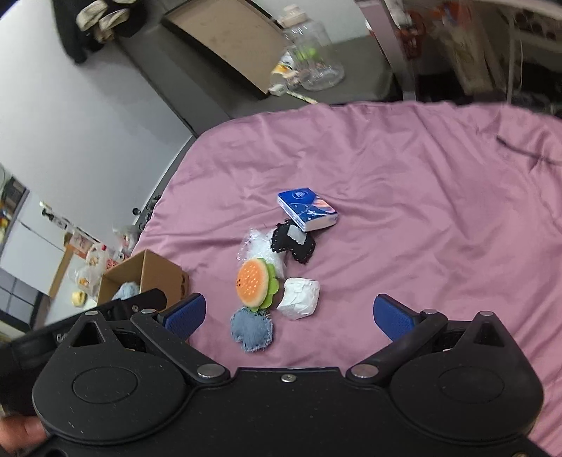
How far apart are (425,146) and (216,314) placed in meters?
0.374

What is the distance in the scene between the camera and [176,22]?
50.5 cm

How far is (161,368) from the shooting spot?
53mm

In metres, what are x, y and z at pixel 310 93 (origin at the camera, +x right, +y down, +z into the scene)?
(0.053, -0.343, 0.583)

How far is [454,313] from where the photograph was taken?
0.709 feet

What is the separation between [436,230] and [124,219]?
1556mm

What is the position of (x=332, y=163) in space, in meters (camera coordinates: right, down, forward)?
(0.068, -0.107, 0.393)

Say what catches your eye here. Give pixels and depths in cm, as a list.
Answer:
- blue tissue pack [307, 209]: 33.2 cm
- black heart cushion [295, 244]: 32.4 cm
- burger plush [255, 283]: 29.4 cm
- cardboard box [160, 272]: 35.5 cm
- white wad [299, 298]: 27.4 cm
- denim heart [253, 329]: 29.2 cm

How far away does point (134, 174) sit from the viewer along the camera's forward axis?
1.331 meters

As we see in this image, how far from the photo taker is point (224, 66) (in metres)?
0.617

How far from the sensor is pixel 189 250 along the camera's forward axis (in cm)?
44.4

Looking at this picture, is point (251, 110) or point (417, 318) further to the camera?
point (251, 110)

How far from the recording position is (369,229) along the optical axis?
1.009 ft

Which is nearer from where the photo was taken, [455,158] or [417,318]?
[417,318]

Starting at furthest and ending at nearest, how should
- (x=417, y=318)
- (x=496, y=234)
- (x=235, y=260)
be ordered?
1. (x=235, y=260)
2. (x=496, y=234)
3. (x=417, y=318)

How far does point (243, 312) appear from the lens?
0.309m

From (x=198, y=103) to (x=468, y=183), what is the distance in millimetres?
1475

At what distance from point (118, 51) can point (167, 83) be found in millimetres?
406
